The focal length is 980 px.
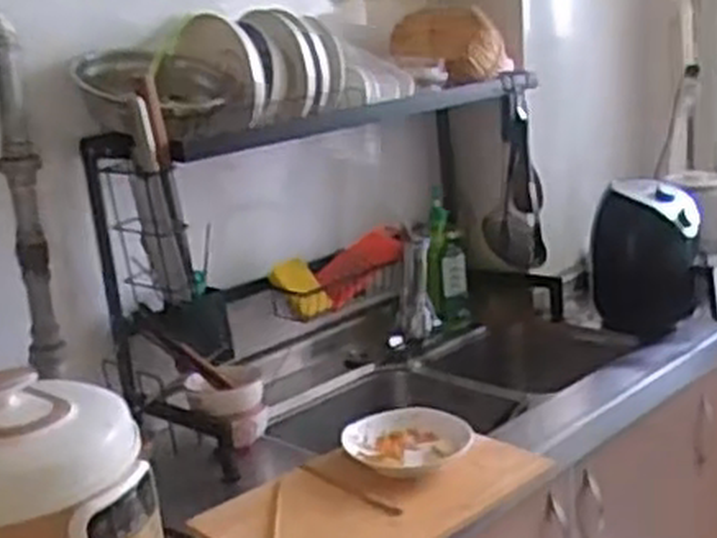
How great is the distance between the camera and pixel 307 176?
2294mm

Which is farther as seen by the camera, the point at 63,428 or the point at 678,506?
the point at 678,506

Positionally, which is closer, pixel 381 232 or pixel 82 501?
pixel 82 501

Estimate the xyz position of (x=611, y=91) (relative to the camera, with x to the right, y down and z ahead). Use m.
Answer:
(0.678, -0.478, 2.654)

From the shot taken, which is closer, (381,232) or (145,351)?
(145,351)

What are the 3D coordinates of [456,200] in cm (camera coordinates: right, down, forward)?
(23.5, -16.2, 235.3)

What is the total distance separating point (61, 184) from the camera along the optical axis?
1698 millimetres

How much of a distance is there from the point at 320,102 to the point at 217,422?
22.89 inches

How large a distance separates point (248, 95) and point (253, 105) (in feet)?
0.062

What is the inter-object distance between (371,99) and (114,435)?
3.062ft

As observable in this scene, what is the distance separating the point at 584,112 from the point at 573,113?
0.101 feet

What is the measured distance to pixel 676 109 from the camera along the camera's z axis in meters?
2.698

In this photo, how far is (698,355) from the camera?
1.996 meters

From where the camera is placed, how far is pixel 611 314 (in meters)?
2.211

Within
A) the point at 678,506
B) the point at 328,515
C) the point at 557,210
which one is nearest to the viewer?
the point at 328,515

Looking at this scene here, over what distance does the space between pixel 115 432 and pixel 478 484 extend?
1.860 feet

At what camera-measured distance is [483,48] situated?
206.5 centimetres

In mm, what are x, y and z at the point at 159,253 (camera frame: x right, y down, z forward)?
(-305, -24, 1509)

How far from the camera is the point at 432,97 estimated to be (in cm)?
221.9

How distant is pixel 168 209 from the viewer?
1.484 m

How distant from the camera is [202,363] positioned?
1721mm

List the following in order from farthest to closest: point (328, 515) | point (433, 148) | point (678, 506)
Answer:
point (433, 148) → point (678, 506) → point (328, 515)

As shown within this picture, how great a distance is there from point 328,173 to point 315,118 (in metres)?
0.556
